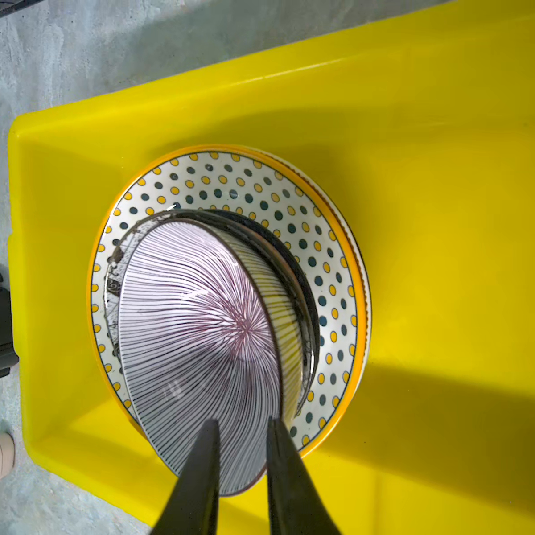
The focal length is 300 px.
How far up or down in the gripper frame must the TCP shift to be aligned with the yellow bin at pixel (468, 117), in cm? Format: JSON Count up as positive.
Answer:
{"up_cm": 8.0}
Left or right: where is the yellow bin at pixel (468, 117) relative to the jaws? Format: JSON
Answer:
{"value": "right"}
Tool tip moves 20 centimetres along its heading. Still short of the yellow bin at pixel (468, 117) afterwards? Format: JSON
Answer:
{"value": false}
